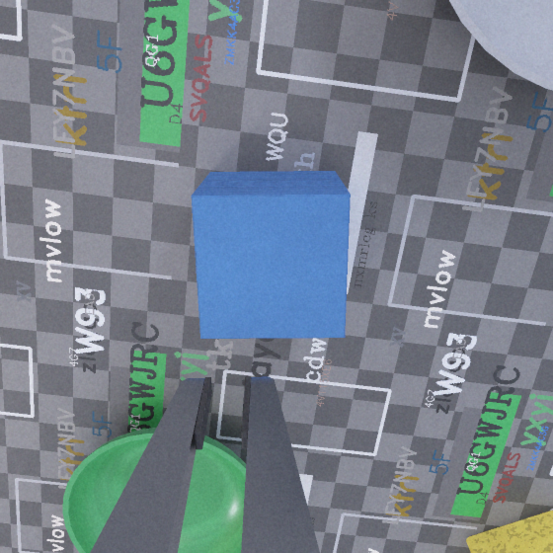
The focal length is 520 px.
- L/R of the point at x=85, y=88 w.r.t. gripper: left
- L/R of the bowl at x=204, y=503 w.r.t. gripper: left
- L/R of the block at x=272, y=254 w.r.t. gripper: right
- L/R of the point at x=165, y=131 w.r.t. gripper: left
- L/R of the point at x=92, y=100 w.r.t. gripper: left
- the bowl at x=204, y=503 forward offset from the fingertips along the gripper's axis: 13 centimeters
